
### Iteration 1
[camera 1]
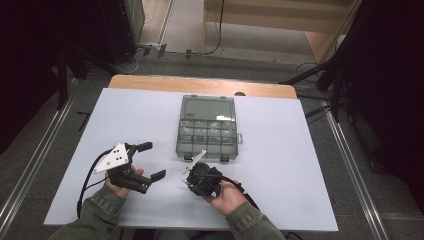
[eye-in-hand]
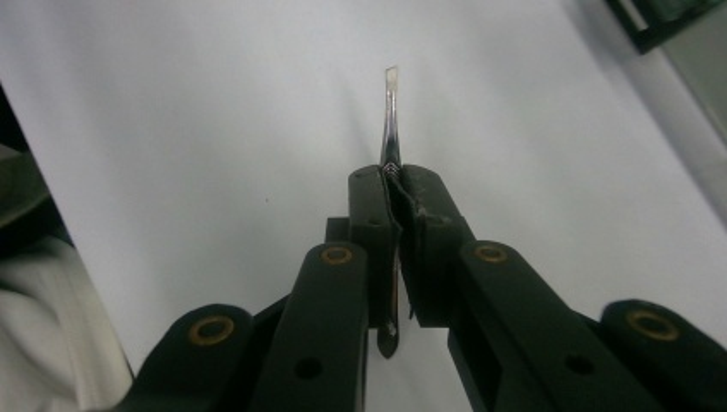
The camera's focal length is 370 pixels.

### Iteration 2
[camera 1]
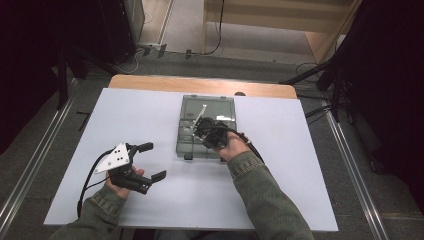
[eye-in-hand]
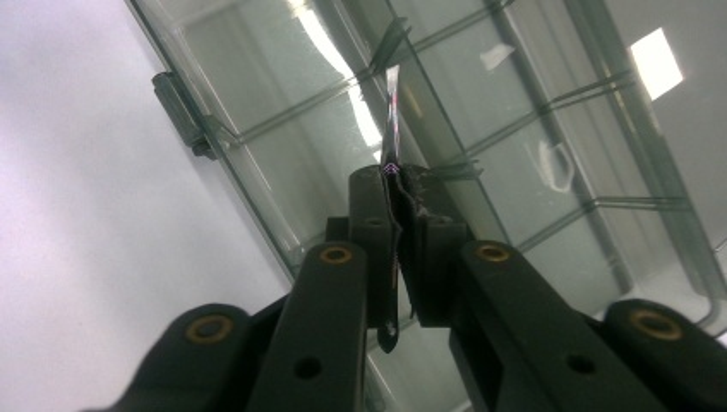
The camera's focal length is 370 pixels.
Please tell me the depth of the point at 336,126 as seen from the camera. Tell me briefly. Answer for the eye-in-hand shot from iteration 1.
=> Estimated at 12.7 cm.
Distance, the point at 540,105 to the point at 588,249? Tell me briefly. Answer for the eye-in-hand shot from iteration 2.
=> Straight line: 6.8 cm.
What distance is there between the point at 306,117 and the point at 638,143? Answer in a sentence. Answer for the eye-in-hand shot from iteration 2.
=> The distance is about 12.5 cm.
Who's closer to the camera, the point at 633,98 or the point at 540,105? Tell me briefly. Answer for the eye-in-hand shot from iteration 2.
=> Looks like the point at 633,98.
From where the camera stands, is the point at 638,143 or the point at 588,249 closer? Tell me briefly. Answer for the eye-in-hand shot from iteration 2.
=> The point at 638,143.
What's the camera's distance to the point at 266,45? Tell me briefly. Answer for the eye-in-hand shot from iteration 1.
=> 13.1 cm.
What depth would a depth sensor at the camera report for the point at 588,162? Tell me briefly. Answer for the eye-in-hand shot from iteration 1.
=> 12.2 cm.
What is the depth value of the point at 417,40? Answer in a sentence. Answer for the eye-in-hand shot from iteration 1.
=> It's 12.8 cm away.
